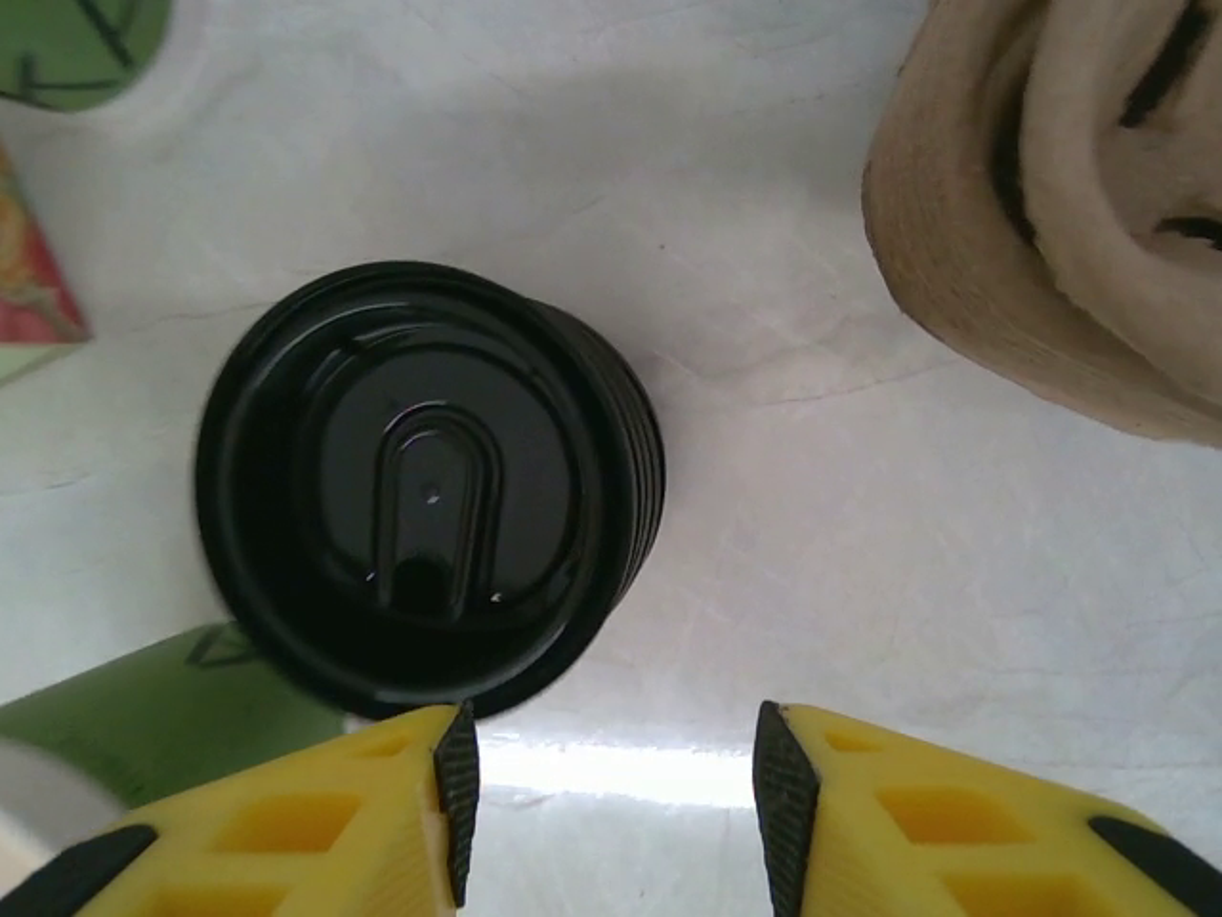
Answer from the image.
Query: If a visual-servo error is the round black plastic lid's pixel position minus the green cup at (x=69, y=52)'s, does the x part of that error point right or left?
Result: right
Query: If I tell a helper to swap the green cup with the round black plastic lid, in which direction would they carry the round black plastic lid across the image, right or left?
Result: left
